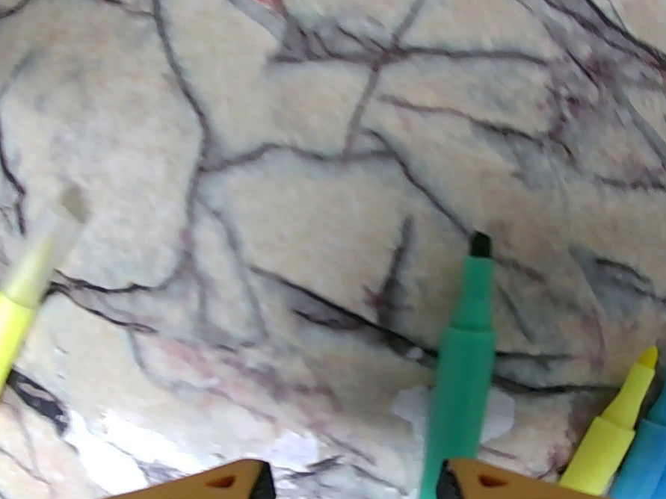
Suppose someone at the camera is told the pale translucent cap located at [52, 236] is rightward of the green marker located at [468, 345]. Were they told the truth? no
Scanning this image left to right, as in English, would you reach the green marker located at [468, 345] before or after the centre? after
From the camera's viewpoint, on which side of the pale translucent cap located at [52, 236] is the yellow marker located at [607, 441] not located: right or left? left
